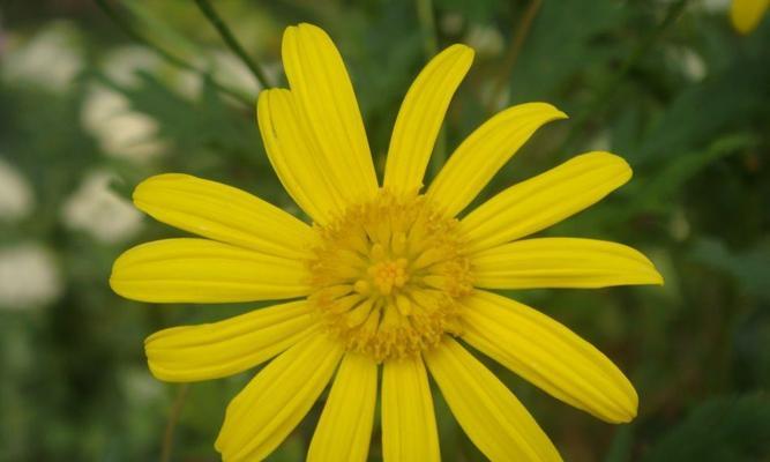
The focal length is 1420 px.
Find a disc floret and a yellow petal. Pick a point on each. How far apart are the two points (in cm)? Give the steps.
Disc floret: at (390, 276), depth ~ 15.6 cm
Yellow petal: at (204, 274), depth ~ 15.3 cm
Offset in the image plane ~ 2.0 cm
Depth offset = 15.6 - 15.3 = 0.3 cm
Distance = sqrt(offset in the image plane**2 + depth offset**2) = sqrt(2.0**2 + 0.3**2) = 2.0 cm
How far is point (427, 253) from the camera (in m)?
0.156
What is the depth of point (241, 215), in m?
0.155
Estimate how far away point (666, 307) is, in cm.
22.7
